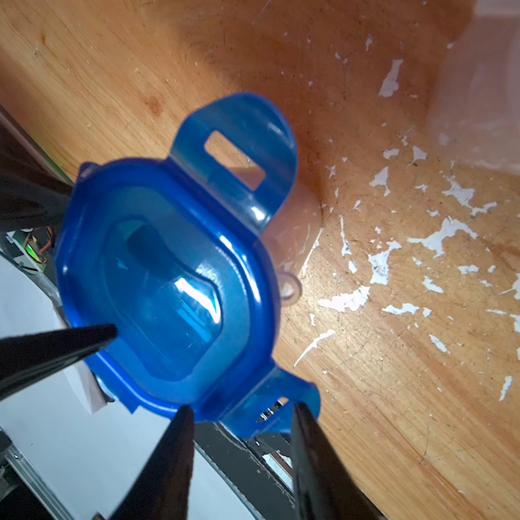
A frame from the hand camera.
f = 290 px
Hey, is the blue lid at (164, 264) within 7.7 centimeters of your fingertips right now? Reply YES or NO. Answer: YES
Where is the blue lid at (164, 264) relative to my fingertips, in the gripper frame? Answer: 2.7 centimeters to the left, 4.1 centimeters up, 2.3 centimeters forward
